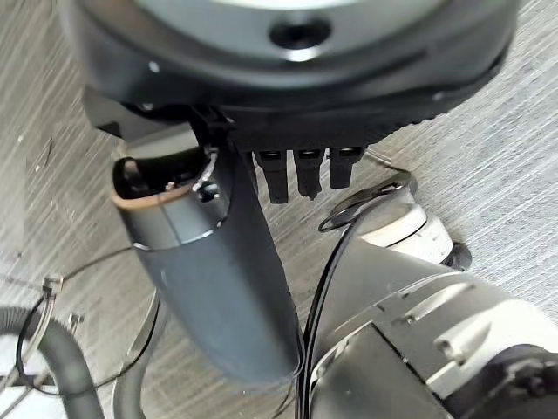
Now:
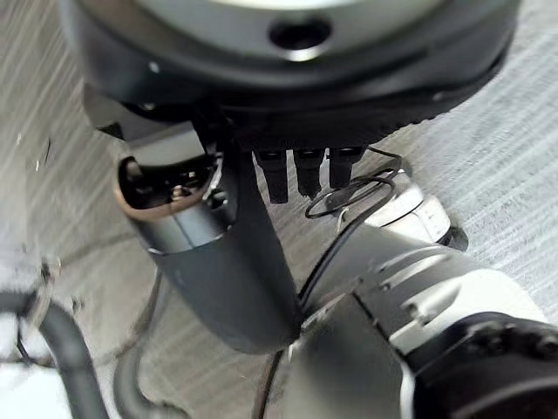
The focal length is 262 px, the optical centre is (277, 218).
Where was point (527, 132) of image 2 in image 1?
[532, 151]
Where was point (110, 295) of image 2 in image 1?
[107, 303]
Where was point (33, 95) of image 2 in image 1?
[33, 99]
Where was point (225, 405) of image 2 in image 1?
out of view
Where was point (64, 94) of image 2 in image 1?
[65, 99]
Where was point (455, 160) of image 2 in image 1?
[460, 176]
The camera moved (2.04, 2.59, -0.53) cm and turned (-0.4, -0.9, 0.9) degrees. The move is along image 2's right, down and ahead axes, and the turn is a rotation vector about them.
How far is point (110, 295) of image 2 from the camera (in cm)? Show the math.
In image 1: (107, 303)
Lens distortion: small
Without the rotation = (107, 303) rotated by (0.4, 0.9, -0.9) degrees = (114, 303)
Parallax in y = 303 - 295 = 8 px, too small to triangulate
Depth ~ 95.5 cm
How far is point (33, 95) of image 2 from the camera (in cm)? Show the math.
In image 1: (33, 99)
Lens distortion: small
Without the rotation = (33, 99) rotated by (0.4, 0.9, -0.9) degrees = (38, 102)
Parallax in y = 102 - 95 = 7 px, too small to triangulate
Depth ~ 85.6 cm
